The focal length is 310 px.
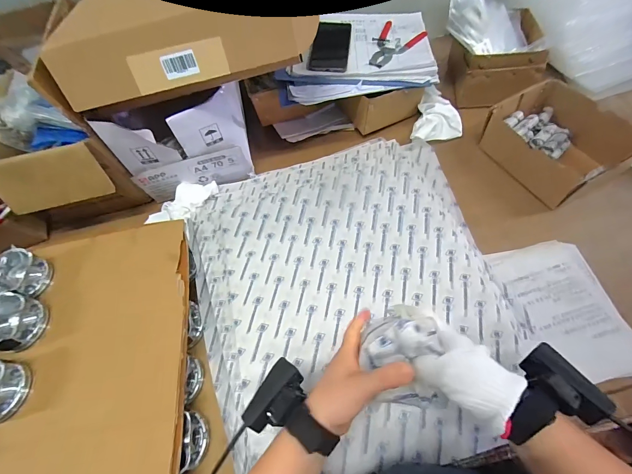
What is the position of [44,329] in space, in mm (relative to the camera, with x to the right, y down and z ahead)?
(-430, 146, 485)

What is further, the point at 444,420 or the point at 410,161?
the point at 410,161

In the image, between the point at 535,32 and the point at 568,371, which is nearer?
the point at 568,371

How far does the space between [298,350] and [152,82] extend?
46.2 cm

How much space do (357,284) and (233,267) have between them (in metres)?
0.223

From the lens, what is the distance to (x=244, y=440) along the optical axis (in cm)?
42.6

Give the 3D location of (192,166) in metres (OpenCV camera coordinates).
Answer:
(-0.245, -0.140, 0.611)

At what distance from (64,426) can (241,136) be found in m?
0.525

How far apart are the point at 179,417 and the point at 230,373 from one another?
0.281ft

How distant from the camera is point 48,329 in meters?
0.488

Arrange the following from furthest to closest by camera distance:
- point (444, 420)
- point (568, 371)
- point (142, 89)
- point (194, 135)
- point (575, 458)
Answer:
point (194, 135) → point (142, 89) → point (444, 420) → point (568, 371) → point (575, 458)

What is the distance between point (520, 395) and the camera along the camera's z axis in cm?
27.7

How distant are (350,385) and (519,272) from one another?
394mm

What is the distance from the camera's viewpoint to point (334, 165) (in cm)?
65.0

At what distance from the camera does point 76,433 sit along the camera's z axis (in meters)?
0.405

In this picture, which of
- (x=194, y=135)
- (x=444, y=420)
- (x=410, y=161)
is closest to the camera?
(x=444, y=420)

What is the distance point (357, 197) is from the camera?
594 millimetres

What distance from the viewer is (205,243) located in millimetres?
588

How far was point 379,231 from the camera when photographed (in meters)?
0.553

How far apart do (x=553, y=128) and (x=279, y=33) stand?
1.796 feet

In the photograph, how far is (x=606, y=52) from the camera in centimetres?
66.8

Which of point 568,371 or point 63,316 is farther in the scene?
point 63,316

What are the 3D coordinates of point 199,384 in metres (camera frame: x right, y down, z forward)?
(-0.176, 0.223, 0.464)
